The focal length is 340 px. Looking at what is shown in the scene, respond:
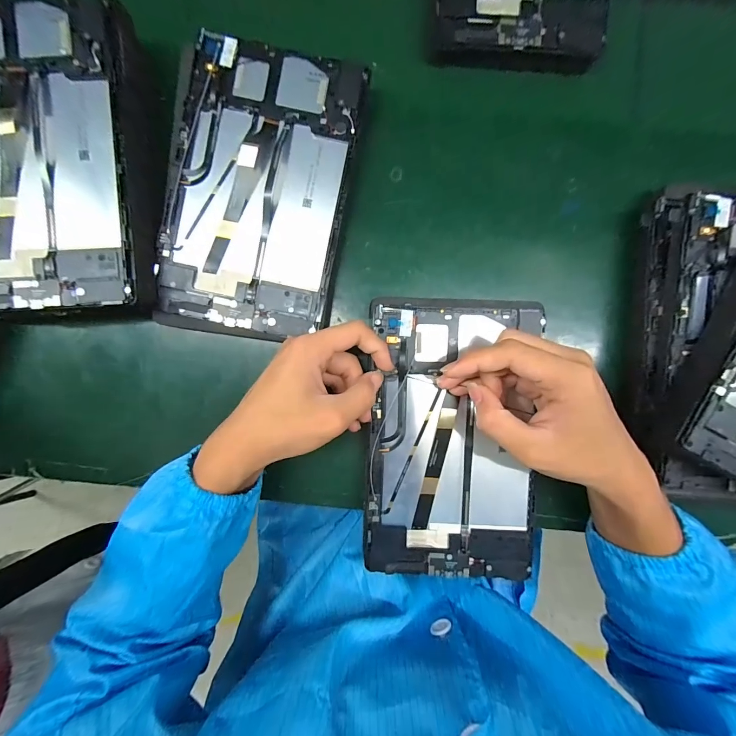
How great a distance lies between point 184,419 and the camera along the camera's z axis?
33.7 cm

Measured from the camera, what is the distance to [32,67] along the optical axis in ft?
0.871

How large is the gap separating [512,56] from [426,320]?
0.801 feet

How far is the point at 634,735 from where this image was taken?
204 mm

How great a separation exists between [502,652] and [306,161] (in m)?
0.456

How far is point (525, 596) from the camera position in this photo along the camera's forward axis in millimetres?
383

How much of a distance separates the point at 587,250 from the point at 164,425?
0.442m

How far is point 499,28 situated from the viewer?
0.969ft

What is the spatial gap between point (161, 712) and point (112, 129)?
1.385 feet

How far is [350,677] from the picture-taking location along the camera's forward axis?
251 mm

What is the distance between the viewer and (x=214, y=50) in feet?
0.950

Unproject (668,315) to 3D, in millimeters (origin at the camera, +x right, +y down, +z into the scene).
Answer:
(254, -45, 288)

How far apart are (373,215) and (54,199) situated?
0.260 metres

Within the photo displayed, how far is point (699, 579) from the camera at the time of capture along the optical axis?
0.254 m

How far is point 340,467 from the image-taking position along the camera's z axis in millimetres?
325

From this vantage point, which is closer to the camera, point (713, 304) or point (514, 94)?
point (713, 304)

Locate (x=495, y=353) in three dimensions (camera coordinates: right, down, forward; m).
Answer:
(0.089, -0.010, 0.236)

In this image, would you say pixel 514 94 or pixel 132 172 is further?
pixel 514 94

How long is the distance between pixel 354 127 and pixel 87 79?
20.9cm

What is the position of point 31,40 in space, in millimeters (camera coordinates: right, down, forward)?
(-261, -254, 264)
